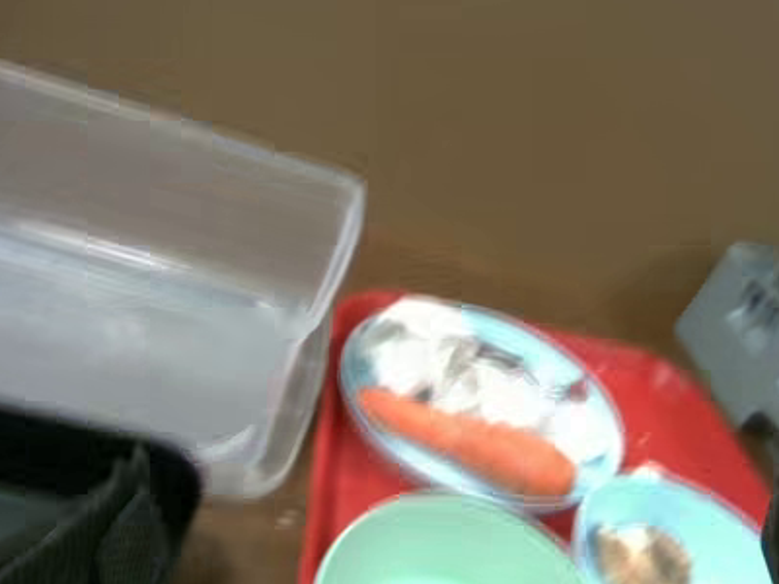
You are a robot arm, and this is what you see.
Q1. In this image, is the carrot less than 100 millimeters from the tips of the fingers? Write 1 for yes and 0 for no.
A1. 0

